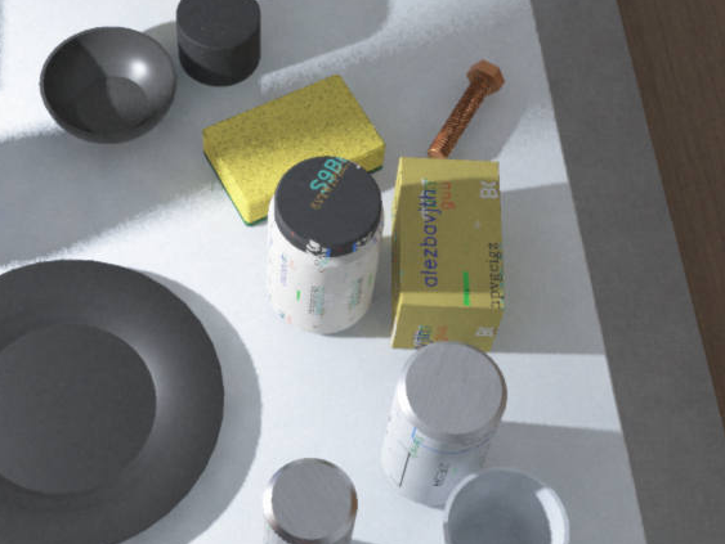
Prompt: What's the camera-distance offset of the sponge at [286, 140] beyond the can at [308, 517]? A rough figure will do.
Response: 0.24 meters

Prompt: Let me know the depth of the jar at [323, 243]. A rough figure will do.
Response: 0.85 meters

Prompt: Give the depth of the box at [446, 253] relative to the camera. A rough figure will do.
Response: 0.92 meters

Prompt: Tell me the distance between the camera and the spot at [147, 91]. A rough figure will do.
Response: 1.04 meters

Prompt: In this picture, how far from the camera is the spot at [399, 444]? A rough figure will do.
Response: 0.85 meters

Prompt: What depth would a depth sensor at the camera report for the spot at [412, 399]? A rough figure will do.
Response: 0.81 meters

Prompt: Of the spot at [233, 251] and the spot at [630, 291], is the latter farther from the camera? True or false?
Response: True

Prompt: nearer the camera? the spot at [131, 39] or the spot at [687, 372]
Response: The spot at [131, 39]

